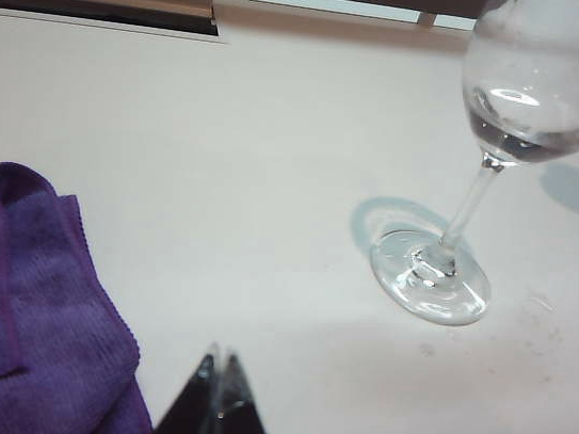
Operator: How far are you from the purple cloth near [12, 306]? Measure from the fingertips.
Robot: Something like 0.157 meters.
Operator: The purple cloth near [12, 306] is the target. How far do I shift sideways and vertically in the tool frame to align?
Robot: Move the gripper 0.103 meters left and 0.072 meters down.
